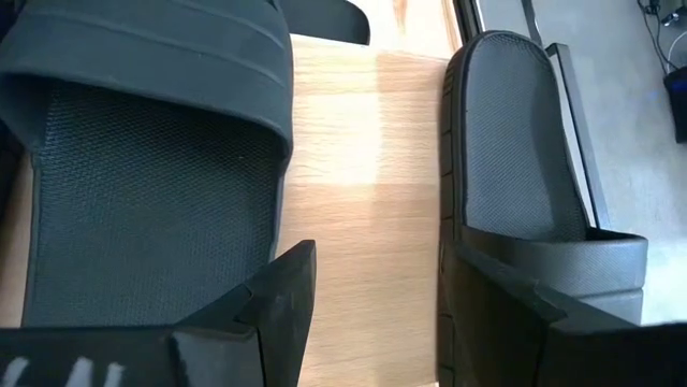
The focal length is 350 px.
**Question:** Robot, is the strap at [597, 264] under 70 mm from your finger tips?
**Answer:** No.

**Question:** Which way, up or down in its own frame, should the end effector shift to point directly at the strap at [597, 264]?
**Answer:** Down.

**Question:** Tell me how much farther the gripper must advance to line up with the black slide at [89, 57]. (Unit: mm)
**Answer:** 17 mm.

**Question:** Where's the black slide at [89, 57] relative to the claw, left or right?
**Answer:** Left.

